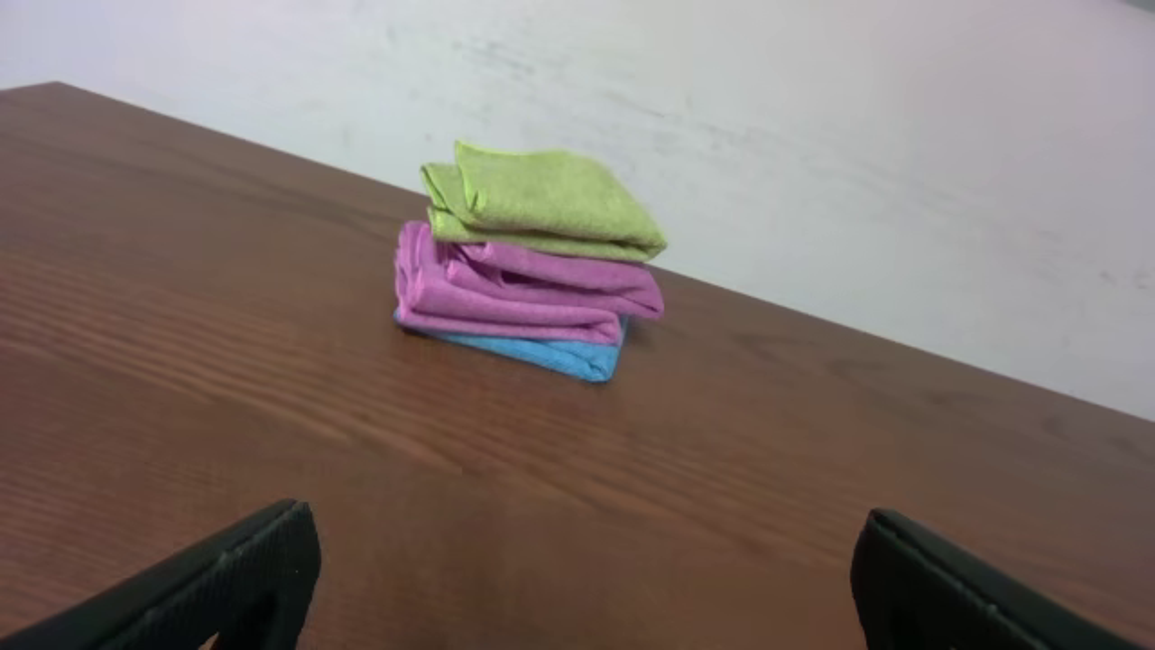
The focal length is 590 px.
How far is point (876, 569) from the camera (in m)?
0.089
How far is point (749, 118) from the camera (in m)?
0.576
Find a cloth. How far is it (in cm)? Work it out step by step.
Location: (544, 201)
Opposite edges: (428, 189), (645, 211)
Size in pixels = √((645 − 428)² + (211 − 189)²) = 218 px
True size ≈ 15.2 cm
Distance from the camera = focal length × true size / size in pixels = 590 × 15.2 / 218 = 41.1 cm
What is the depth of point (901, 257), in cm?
62.8
